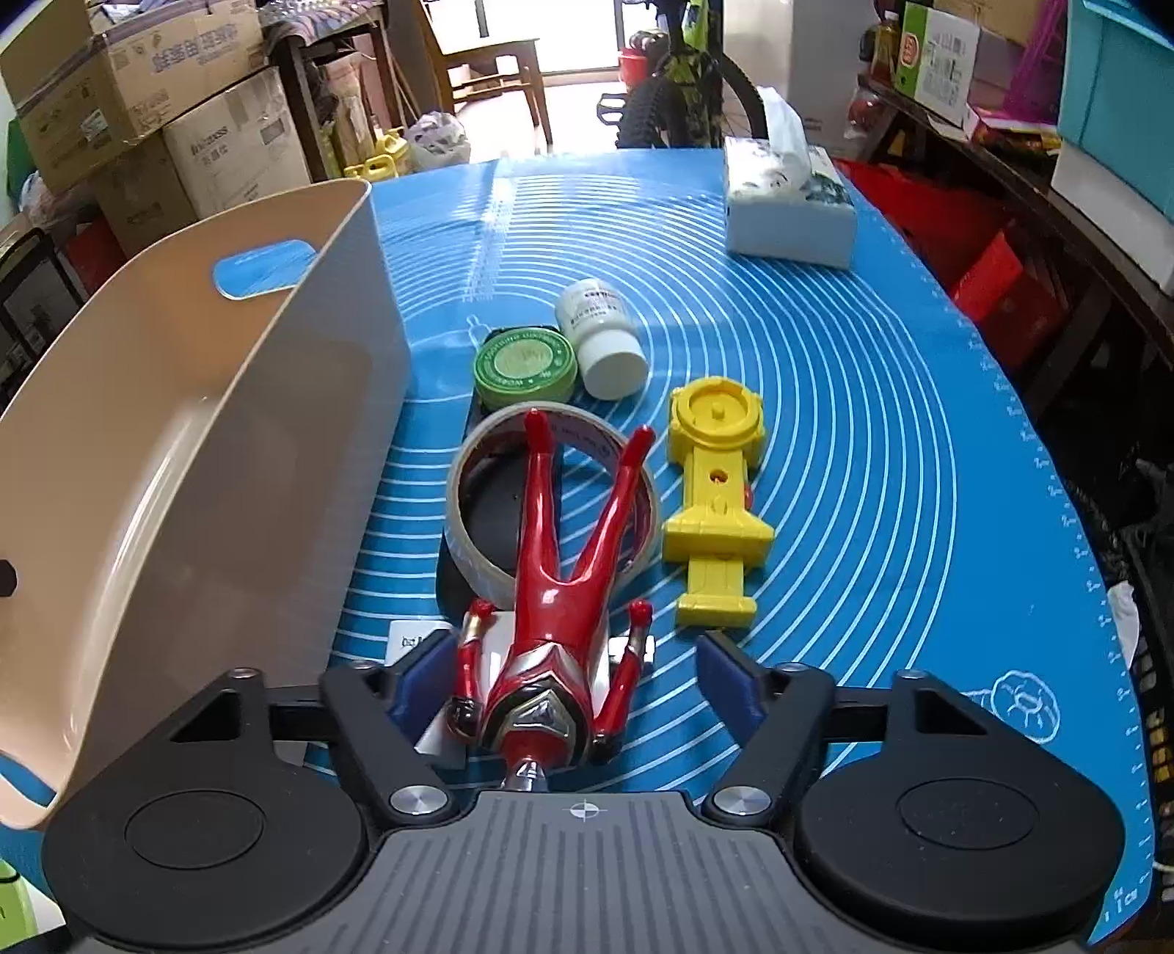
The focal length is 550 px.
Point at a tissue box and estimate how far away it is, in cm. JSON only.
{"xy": [772, 220], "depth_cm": 31.7}
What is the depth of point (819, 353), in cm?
28.7
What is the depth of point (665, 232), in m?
0.373
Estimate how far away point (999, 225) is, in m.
0.693
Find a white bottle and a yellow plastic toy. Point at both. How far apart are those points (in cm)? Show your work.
White bottle: at (593, 316), depth ≈ 25.9 cm
Yellow plastic toy: at (715, 415), depth ≈ 23.6 cm
Gap in the image plane ≈ 7.6 cm
Depth gap = 25.9 − 23.6 = 2.3 cm
Distance = √(gap in the image plane² + depth gap²) = √(7.6² + 2.3²) = 7.9 cm
